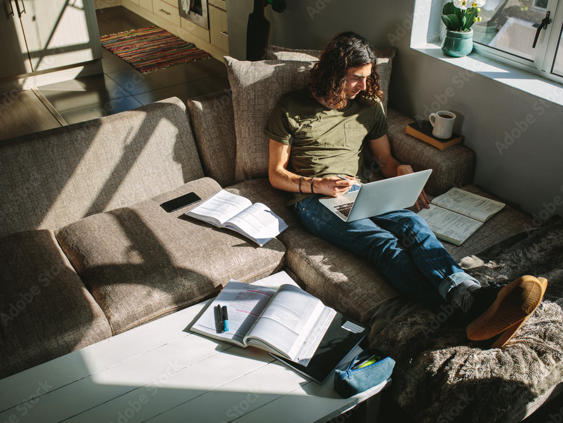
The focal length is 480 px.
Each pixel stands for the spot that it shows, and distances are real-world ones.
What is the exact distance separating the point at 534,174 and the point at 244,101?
4.41 feet

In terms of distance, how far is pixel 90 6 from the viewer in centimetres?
442

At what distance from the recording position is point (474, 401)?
138cm

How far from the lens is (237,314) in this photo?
62.7 inches

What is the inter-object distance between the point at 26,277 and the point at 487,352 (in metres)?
1.60

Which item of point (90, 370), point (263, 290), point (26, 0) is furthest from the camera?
point (26, 0)

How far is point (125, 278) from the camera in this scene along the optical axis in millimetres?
1757

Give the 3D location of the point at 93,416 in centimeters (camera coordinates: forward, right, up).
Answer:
(129, -51, -56)

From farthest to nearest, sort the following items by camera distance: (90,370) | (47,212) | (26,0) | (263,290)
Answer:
(26,0), (47,212), (263,290), (90,370)

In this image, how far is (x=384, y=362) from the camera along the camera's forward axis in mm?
1400

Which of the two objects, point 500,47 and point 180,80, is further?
point 180,80

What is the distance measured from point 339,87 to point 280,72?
1.10 ft

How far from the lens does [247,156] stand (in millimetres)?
2290

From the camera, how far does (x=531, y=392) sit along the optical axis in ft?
4.46

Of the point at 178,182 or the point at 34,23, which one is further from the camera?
the point at 34,23

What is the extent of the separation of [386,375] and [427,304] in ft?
1.27

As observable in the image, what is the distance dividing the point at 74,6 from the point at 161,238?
338 centimetres

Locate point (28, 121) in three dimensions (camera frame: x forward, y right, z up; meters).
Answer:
(3.74, -2.00, 0.71)

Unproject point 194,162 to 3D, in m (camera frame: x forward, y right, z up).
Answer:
(2.34, -0.43, 0.24)

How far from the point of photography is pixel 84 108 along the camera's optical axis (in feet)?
13.1

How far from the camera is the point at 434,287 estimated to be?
5.57 ft

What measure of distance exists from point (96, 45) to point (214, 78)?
1.18m

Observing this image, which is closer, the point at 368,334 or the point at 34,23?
the point at 368,334
